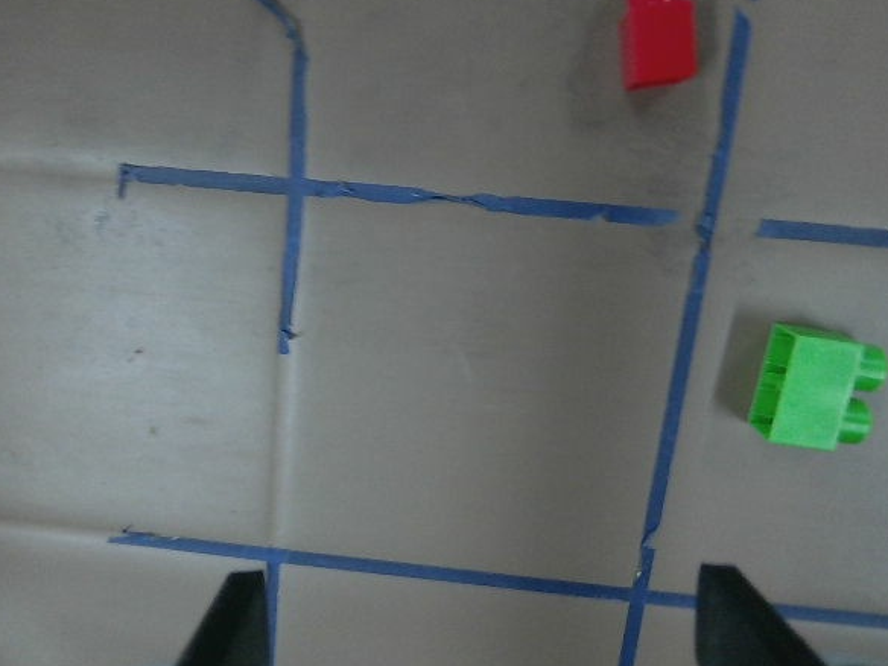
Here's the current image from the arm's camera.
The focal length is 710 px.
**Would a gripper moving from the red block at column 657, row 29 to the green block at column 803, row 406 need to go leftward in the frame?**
no

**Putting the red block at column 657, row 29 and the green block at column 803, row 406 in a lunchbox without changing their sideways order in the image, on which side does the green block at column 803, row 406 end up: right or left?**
right

